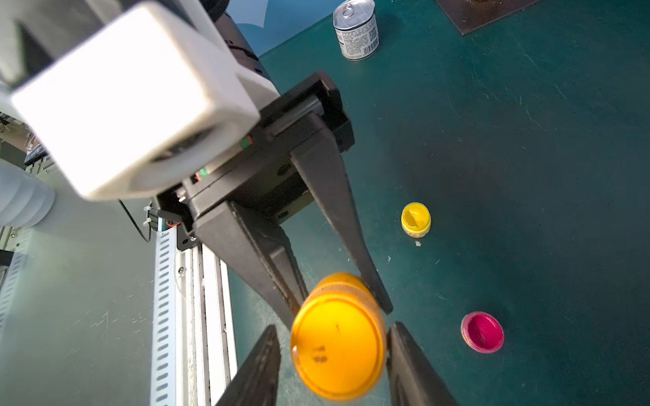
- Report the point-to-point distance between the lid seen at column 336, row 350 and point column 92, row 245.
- 62.9 cm
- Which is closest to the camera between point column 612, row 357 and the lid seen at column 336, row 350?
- the lid seen at column 336, row 350
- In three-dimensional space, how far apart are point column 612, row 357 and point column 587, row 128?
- 23.3 cm
